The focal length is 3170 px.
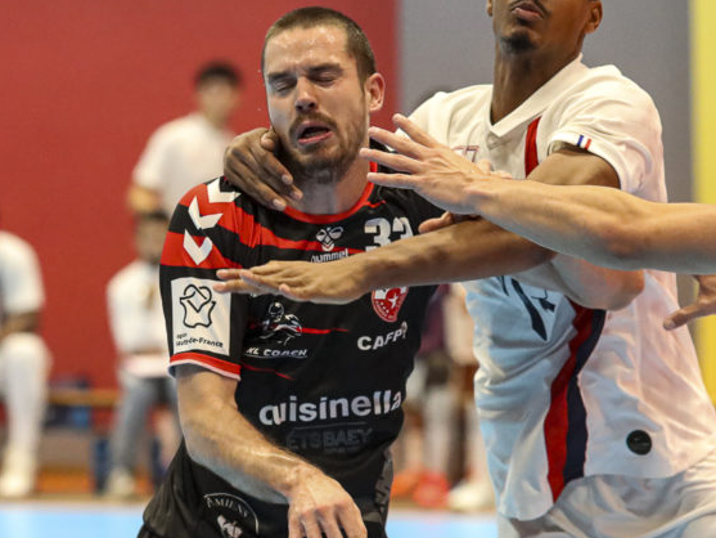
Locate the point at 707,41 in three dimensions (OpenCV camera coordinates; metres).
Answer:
(2.36, -1.53, 21.40)

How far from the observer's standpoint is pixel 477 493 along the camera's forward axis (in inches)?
751

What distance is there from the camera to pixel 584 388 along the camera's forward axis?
286 inches

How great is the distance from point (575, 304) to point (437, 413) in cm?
1266

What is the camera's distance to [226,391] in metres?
6.84

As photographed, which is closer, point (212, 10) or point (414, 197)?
point (414, 197)

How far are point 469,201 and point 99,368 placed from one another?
19970mm

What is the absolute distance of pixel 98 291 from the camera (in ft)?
85.6

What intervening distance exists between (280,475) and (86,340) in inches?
782

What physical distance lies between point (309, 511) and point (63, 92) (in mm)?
20452

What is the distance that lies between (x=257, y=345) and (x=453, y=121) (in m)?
0.93

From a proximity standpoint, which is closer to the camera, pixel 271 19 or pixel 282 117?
pixel 282 117

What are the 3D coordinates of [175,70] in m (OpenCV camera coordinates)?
(-1.49, -1.62, 25.78)

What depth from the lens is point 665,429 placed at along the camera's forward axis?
23.8ft

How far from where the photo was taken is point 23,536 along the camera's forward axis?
17.5 metres

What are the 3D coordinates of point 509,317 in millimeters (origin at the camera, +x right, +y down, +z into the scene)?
(353, 112, 7385)

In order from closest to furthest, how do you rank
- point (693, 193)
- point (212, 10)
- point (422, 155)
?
1. point (422, 155)
2. point (693, 193)
3. point (212, 10)

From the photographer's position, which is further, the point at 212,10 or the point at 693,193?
the point at 212,10

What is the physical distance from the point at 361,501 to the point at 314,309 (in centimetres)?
45

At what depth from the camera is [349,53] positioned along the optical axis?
701cm

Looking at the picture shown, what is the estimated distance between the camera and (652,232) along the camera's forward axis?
5.98 meters

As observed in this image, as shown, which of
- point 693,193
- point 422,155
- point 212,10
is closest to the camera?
point 422,155

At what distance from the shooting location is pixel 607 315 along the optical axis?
727cm
